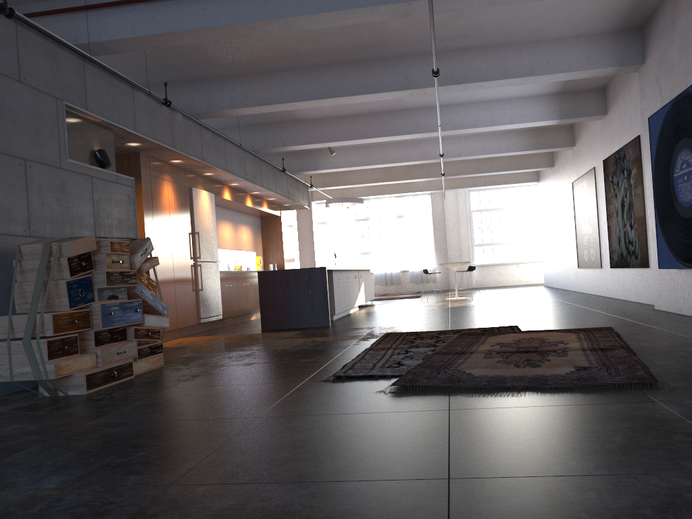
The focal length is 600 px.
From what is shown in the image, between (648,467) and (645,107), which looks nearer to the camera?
(648,467)

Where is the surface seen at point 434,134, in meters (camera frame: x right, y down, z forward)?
(1.24, -2.74, 11.84)

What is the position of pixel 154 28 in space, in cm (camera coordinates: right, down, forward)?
(-229, -257, 631)

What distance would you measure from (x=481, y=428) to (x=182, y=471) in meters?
1.39

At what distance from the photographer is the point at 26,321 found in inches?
180

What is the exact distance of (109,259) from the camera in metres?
5.25

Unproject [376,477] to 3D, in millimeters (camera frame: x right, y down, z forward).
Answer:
(18, 788, 2303)

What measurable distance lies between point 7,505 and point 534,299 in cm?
1191

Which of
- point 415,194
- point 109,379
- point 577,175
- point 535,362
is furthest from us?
point 415,194

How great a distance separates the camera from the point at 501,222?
22968 millimetres

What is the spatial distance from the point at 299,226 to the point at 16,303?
52.8ft

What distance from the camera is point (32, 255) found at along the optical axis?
4.84m

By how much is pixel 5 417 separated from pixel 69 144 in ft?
10.7

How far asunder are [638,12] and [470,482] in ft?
25.3

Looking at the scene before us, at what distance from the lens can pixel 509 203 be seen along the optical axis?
22.9m

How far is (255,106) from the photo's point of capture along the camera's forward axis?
915 centimetres

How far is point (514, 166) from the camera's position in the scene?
17148 millimetres

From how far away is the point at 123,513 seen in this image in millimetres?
2107

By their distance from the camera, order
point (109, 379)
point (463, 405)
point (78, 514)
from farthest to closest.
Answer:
point (109, 379)
point (463, 405)
point (78, 514)

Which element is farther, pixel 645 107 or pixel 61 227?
pixel 645 107

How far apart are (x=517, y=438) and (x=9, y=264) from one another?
4518 millimetres

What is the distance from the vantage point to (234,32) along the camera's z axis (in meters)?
6.41

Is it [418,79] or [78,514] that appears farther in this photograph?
[418,79]
